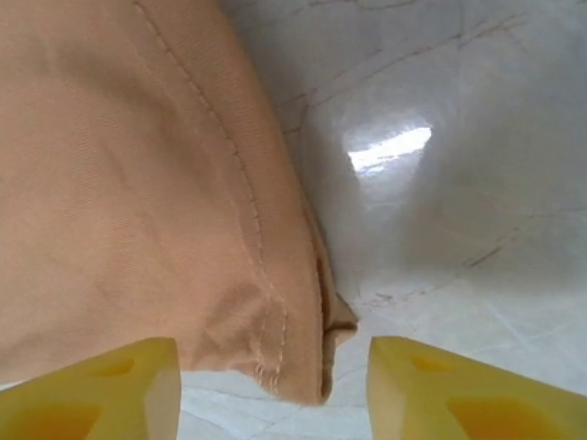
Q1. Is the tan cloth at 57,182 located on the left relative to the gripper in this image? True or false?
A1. True.

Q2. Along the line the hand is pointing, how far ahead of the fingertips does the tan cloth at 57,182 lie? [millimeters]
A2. 30 mm.

